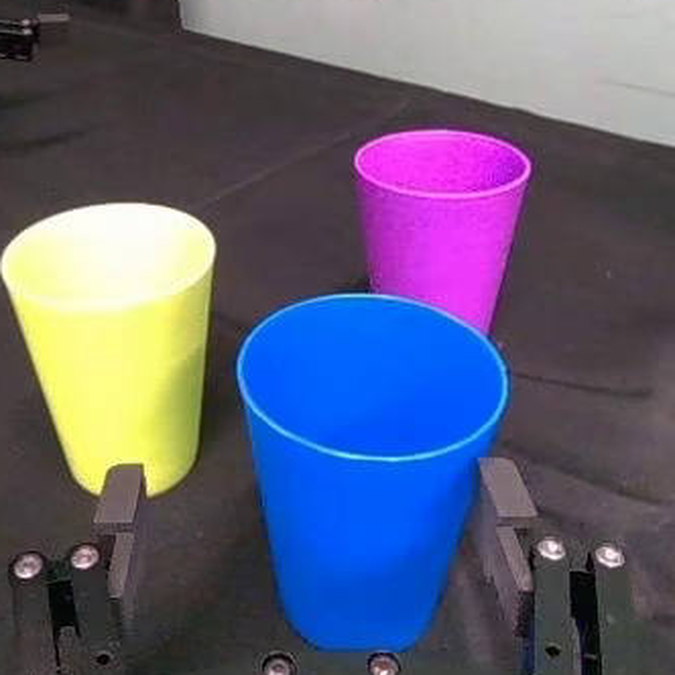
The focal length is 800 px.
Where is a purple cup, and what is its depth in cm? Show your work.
Pixel: (458, 259)
Endpoints: (358, 201), (511, 241)
Size in the image = √((511 - 358)² + (241 - 201)²) = 158 px
Physical size ≈ 5.7 cm
Distance from the camera = focal length · physical size / size in the image = 800 · 5.7 / 158 = 28.9 cm
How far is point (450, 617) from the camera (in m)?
0.221
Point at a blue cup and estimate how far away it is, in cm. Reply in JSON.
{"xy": [377, 397], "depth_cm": 22.7}
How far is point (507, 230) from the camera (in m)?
0.286
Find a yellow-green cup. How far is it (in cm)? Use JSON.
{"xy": [110, 281], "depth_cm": 27.3}
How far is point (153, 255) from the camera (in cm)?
26.9
